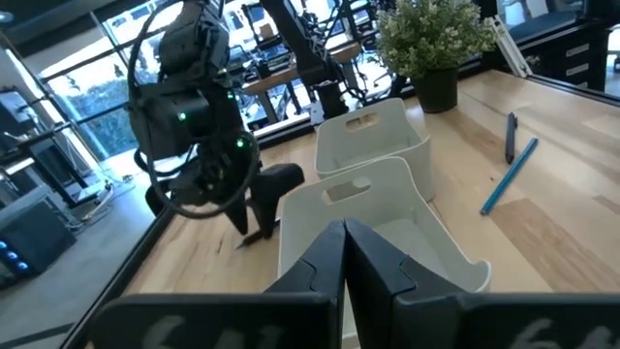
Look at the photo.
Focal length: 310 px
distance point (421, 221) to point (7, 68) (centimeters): 482.8
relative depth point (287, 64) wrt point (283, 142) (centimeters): 128.5
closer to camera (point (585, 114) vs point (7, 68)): point (585, 114)
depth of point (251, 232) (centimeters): 47.1
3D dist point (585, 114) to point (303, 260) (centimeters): 52.2
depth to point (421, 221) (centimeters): 32.7
